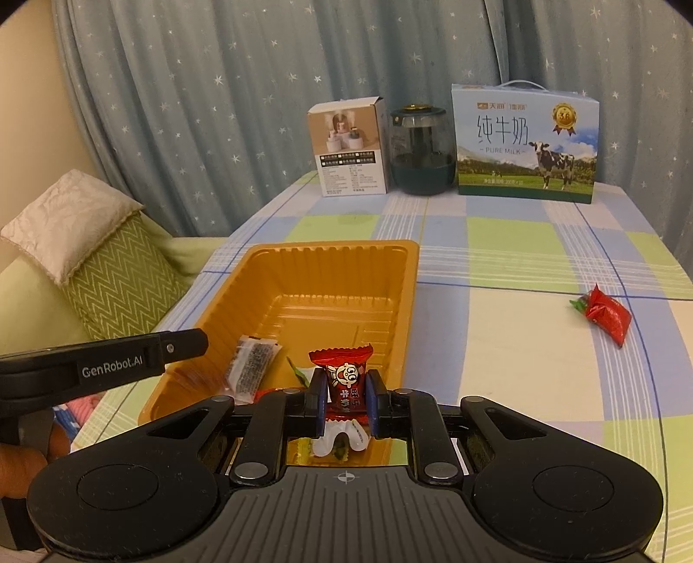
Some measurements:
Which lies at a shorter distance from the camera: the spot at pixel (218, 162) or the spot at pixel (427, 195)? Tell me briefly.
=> The spot at pixel (427, 195) is closest.
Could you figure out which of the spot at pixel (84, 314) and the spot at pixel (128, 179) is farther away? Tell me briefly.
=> The spot at pixel (128, 179), it's more distant.
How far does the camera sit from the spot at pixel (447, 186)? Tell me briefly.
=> Somewhere near 57.0 cm.
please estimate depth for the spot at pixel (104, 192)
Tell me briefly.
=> Close to 86.2 cm.
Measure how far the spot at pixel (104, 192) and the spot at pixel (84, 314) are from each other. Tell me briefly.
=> It's about 43.0 cm.
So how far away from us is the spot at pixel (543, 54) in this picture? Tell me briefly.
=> It's about 43.6 cm away.
